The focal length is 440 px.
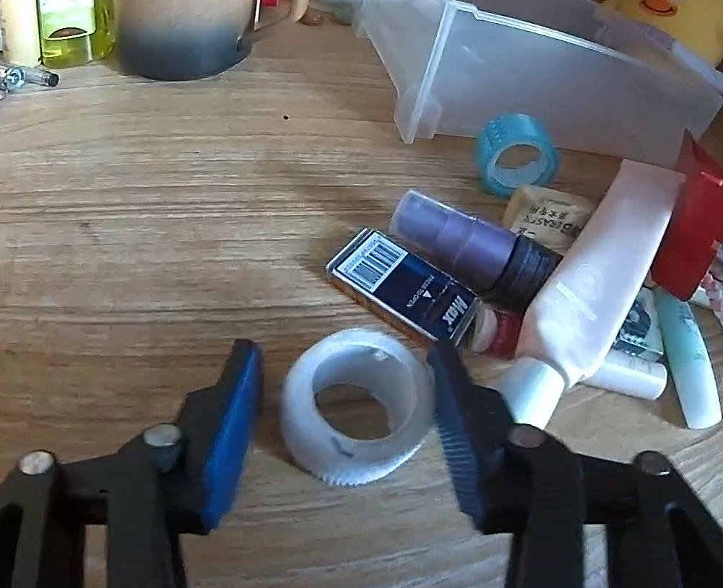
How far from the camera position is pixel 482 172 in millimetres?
199

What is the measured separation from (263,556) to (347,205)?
5.37 inches

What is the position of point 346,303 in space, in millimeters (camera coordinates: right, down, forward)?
(-5, 3, 154)

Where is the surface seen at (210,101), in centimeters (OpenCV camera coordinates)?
(-8.1, -10.1, 20.9)

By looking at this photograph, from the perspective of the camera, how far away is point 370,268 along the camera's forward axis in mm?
154

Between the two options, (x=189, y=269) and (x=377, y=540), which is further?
(x=189, y=269)

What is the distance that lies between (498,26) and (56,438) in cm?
23.4

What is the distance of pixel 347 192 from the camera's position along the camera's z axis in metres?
0.187

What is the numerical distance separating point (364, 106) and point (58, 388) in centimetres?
20.6

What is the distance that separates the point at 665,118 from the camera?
23.5 cm

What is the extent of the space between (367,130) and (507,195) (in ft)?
0.261

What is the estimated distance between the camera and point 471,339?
14.5 centimetres

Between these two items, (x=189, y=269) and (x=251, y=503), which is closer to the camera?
(x=251, y=503)

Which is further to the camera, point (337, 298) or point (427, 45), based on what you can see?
point (427, 45)

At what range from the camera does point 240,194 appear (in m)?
0.174

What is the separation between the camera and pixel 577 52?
0.185 meters

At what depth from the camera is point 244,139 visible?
0.196 metres
